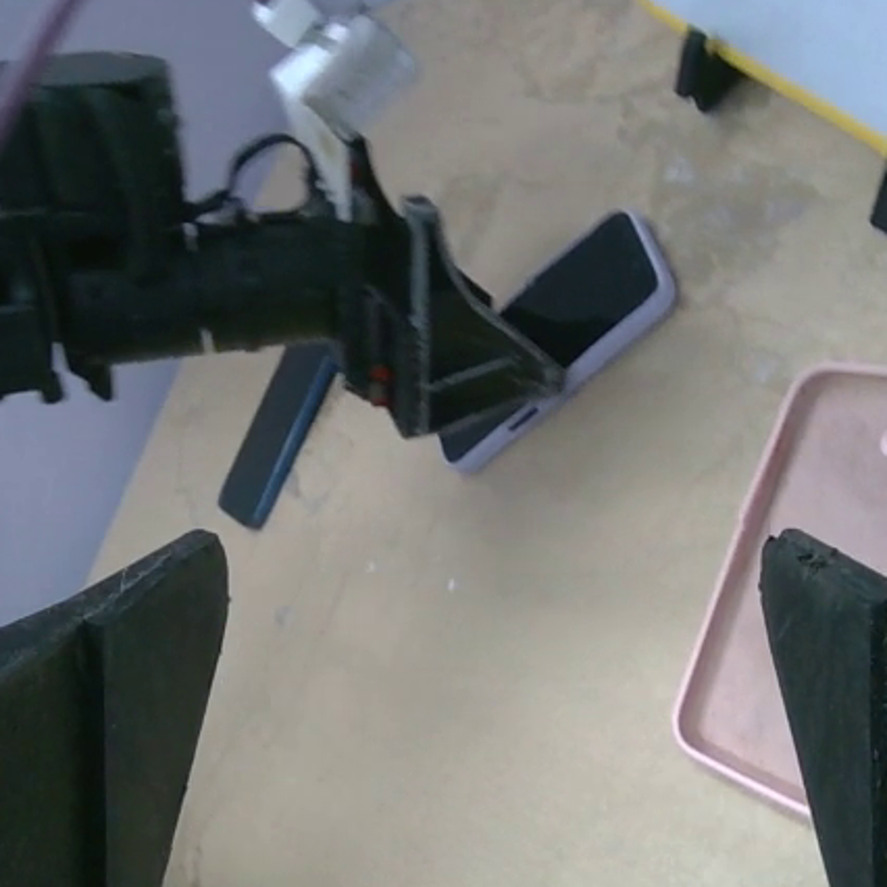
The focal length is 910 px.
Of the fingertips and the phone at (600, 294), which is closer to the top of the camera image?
the phone at (600, 294)

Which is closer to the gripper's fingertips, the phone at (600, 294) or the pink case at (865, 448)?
the pink case

